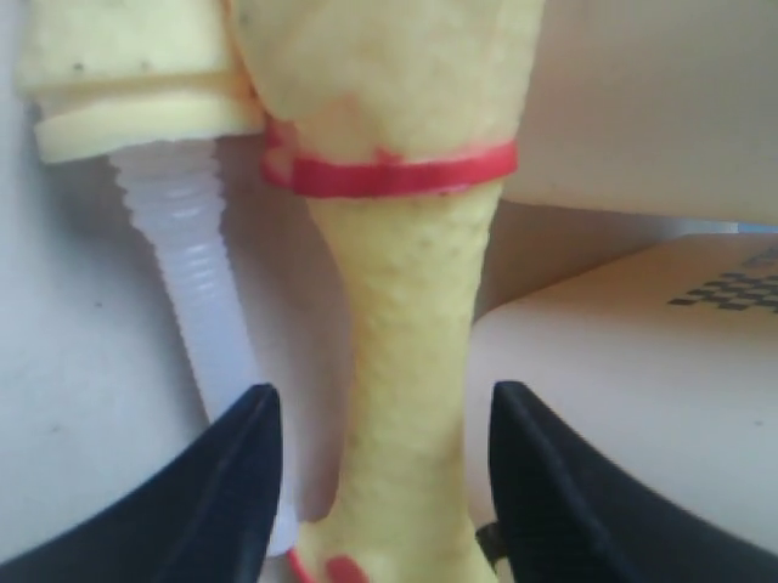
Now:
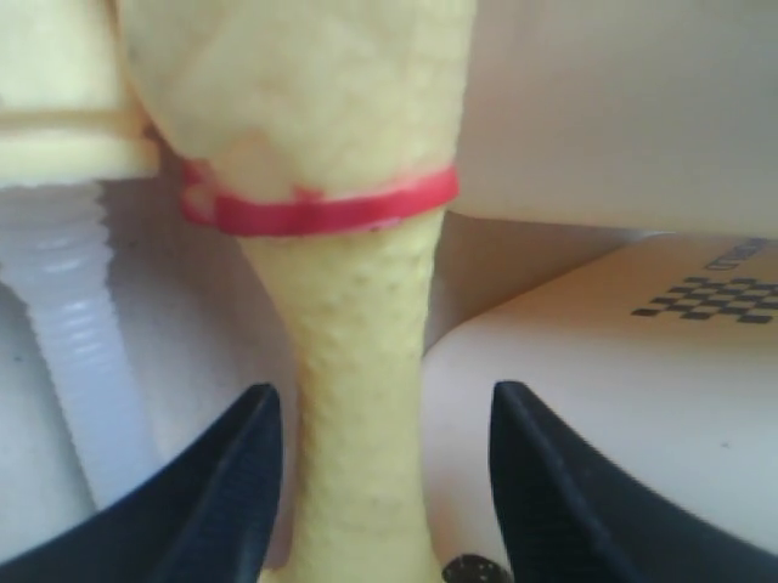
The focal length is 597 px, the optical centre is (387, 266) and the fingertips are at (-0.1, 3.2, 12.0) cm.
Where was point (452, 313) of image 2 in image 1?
[493, 296]
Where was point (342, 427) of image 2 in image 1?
[396, 385]
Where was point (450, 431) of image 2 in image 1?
[484, 404]
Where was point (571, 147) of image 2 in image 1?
[623, 135]
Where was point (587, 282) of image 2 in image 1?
[624, 273]
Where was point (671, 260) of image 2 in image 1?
[707, 257]
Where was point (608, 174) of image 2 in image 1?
[657, 162]
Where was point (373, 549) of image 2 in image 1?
[415, 502]
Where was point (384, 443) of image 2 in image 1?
[434, 402]
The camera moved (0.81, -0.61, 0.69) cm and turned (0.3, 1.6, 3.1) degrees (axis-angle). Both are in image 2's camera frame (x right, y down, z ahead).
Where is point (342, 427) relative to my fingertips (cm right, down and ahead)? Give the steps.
Same point in image 1: (396, 385)
Lens distortion: small
Corrected for the turn = (396, 385) rotated by (-0.3, -1.6, -3.1) degrees = (386, 388)
Parallax in x = 386 − 342 = 44 px
Pixels from centre = 386 − 387 = -1 px
Depth = (focal length × move right − pixels from centre × move ahead) / parallax = (597 × 0.81 − (-1) × 0.69) / 44 = (483.57 − (-0.69)) / 44 = 484.26 / 44 = 11.0 cm
Right of the camera = (x − centre x) × depth / focal length = (342 − 387) × 11.0 / 597 = -0.8 cm
Down from the camera = (y − centre y) × depth / focal length = (427 − 266) × 11.0 / 597 = 3.0 cm
Offset = (right, down, depth) − fingertips = (-0.8, 3.0, 11.0) − (-0.1, 3.2, 12.0) = (-0.7, -0.2, -1.0) cm
Between the fingers? yes
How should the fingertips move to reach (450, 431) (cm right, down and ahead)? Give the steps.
Same point in image 1: (484, 404)
Lens distortion: small
Corrected for the turn = (484, 404) rotated by (-0.3, -1.6, -3.1) degrees = (474, 402)
Parallax in y = 402 − 431 = -29 px
Pixels from centre = 402 − 266 = 136 px
Depth = (focal length × move down − pixels from centre × move ahead) / parallax = (597 × (-0.61) − 136 × 0.69) / (-29) = (-364.17 − 93.84) / (-29) = -458.01 / (-29) = 15.8 cm
Right of the camera = (x − centre x) × depth / focal length = (450 − 387) × 15.8 / 597 = 1.7 cm
Down from the camera = (y − centre y) × depth / focal length = (431 − 266) × 15.8 / 597 = 4.4 cm
Offset = (right, down, depth) − fingertips = (1.7, 4.4, 15.8) − (-0.1, 3.2, 12.0) = (1.8, 1.2, 3.8) cm
Between the fingers? no
